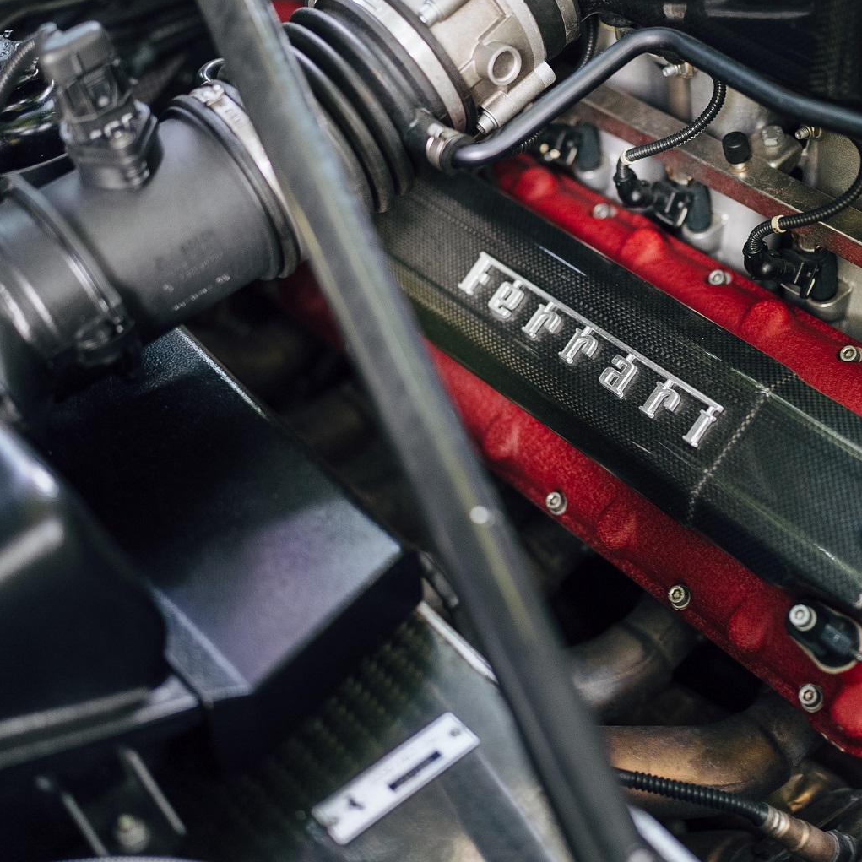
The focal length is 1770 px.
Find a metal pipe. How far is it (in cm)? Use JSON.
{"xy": [718, 754], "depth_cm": 104.0}
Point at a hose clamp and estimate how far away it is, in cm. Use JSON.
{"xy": [255, 164], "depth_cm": 92.9}
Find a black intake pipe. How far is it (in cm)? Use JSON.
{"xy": [98, 266], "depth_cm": 88.7}
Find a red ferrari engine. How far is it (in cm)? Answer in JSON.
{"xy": [782, 613], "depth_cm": 101.5}
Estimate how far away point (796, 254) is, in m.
1.08
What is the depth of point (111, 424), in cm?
94.3
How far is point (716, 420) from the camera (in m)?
1.01
